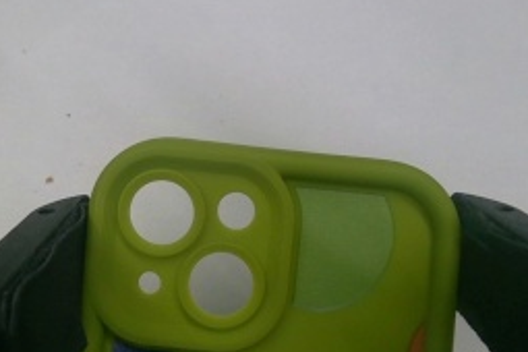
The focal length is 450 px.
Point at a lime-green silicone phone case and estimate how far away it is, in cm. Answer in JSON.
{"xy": [268, 307], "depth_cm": 8.6}
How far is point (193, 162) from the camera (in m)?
0.086
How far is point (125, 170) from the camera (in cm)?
8.7
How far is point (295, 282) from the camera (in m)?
0.088
